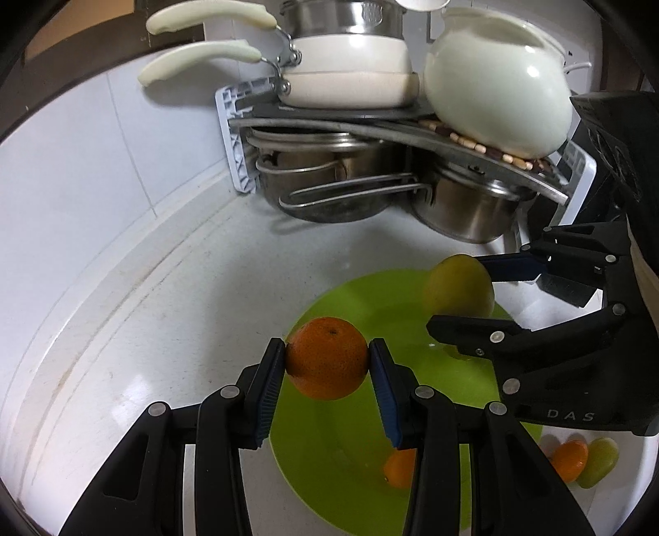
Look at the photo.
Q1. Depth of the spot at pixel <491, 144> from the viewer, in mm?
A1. About 162 mm.

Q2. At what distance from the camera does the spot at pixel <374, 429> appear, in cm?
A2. About 15.4 cm.

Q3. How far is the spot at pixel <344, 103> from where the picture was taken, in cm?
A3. About 20.7 cm.

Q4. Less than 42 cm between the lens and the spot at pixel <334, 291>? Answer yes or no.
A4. Yes.

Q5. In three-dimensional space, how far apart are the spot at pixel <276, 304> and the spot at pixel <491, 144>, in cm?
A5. About 24.4 cm.

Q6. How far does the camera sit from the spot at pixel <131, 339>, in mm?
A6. About 203 mm.

